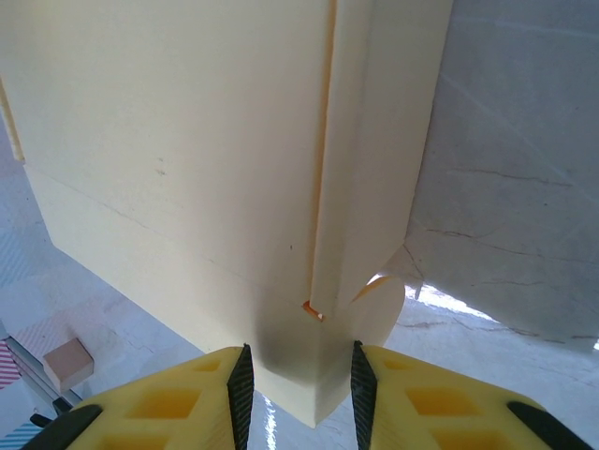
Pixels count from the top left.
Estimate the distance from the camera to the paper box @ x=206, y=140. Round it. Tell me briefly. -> Somewhere near 3 inches.
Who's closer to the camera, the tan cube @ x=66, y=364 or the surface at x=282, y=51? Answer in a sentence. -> The surface at x=282, y=51 is closer.
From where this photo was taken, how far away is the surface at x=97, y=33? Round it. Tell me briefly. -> Roughly 4 inches from the viewpoint.
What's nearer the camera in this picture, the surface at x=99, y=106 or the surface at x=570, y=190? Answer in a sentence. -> It's the surface at x=570, y=190.
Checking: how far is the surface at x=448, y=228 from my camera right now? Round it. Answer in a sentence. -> The surface at x=448, y=228 sits about 4 inches away.
